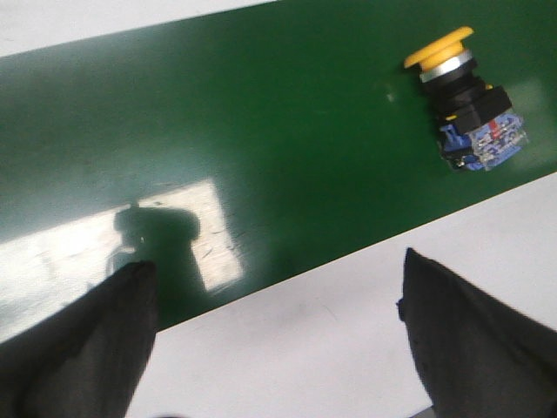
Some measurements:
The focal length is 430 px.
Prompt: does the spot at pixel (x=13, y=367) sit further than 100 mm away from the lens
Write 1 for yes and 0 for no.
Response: 0

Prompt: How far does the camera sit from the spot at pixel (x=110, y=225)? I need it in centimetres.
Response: 20.2 cm from the camera.

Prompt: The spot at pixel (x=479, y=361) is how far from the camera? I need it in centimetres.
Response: 8.0 cm, roughly.

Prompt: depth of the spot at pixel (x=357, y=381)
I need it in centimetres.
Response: The spot at pixel (x=357, y=381) sits about 25.3 cm away.

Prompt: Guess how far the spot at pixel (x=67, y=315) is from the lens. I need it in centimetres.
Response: Around 8.1 cm.

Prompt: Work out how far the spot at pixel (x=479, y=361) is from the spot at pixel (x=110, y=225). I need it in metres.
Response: approx 0.169 m

